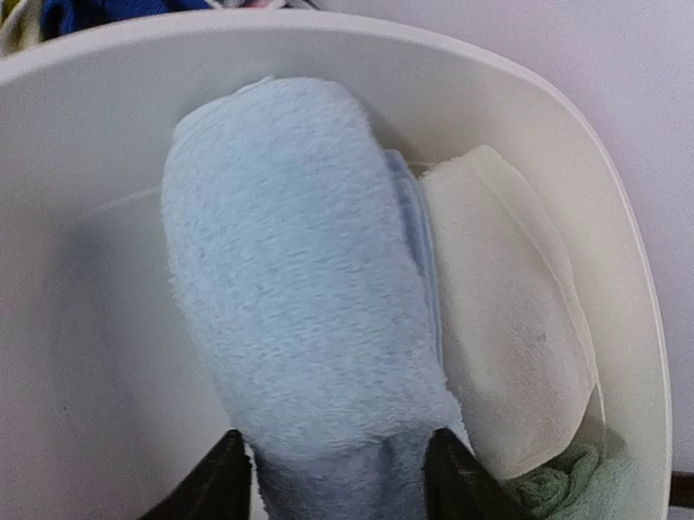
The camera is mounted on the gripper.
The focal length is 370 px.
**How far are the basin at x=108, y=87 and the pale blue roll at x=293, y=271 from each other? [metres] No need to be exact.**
0.06

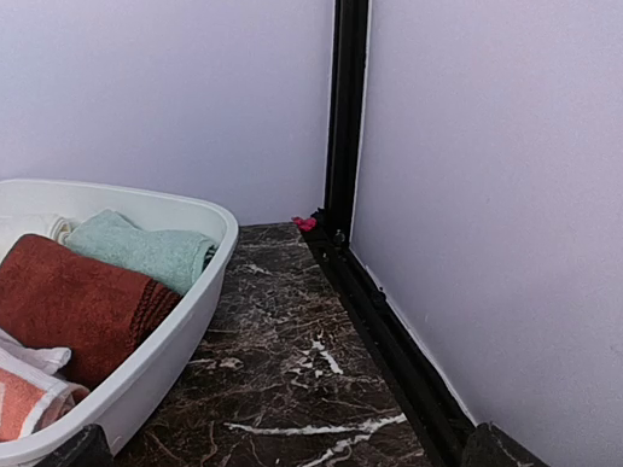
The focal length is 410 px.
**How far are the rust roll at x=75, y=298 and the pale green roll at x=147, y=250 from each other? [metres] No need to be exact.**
0.08

